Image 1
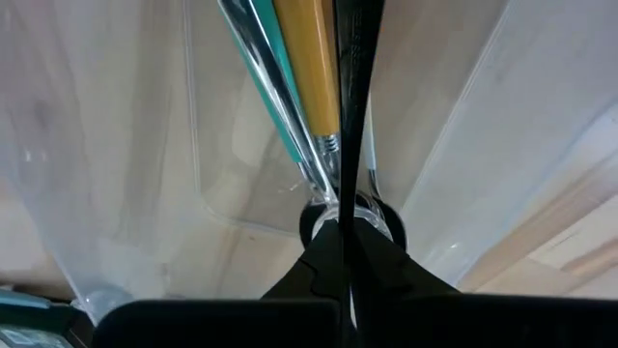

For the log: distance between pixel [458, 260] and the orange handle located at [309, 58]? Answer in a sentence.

The actual distance between pixel [458, 260] and the orange handle located at [309, 58] is close to 16.2 centimeters.

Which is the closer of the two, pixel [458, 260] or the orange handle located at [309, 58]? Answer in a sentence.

Looking at pixel [458, 260] and the orange handle located at [309, 58], the camera sits closer to the orange handle located at [309, 58].

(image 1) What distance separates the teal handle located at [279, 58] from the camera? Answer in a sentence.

The camera sees the teal handle located at [279, 58] at a depth of 11.0 centimeters.

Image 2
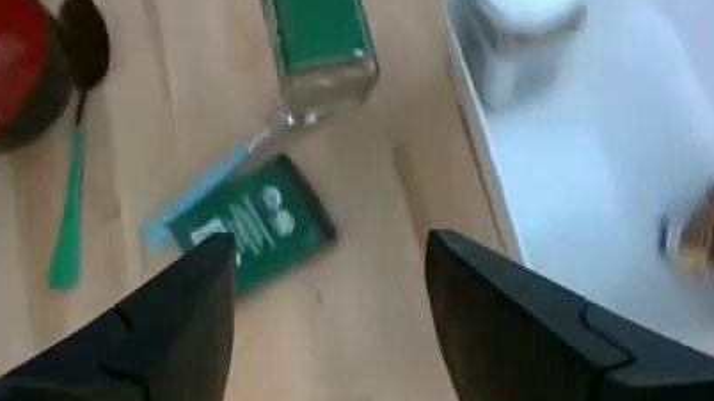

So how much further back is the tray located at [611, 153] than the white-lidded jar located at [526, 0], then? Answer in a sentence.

The tray located at [611, 153] is more remote from the camera than the white-lidded jar located at [526, 0] by 9.2 centimeters.

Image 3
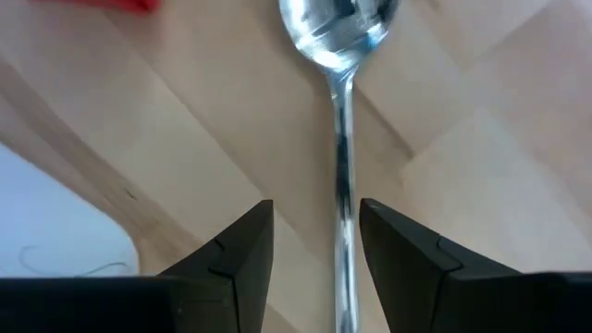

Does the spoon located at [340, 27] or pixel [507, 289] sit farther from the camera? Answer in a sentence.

When the spoon located at [340, 27] and pixel [507, 289] are compared by camera distance, the farther is the spoon located at [340, 27].

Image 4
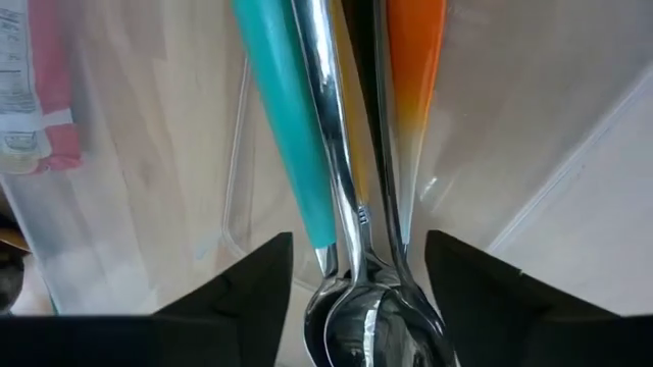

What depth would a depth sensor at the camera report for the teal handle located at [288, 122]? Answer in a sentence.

The depth of the teal handle located at [288, 122] is 8.9 centimeters.

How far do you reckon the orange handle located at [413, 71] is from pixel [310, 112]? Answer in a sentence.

distance from the orange handle located at [413, 71] to pixel [310, 112] is roughly 3.2 centimeters

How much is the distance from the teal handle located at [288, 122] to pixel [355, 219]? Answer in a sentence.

The segment joining the teal handle located at [288, 122] and pixel [355, 219] has a length of 3.6 centimeters.

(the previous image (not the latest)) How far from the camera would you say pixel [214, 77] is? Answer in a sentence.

In camera coordinates, pixel [214, 77] has a depth of 11.6 centimeters.

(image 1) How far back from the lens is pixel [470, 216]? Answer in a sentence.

The picture puts pixel [470, 216] at a depth of 17.5 centimeters.

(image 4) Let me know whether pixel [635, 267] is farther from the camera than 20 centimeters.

no

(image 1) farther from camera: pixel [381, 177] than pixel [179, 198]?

no

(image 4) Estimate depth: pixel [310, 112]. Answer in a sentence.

Seen from the camera, pixel [310, 112] lies at a depth of 8.9 centimeters.

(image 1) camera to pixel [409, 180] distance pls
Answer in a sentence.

The depth of pixel [409, 180] is 16.4 centimeters.

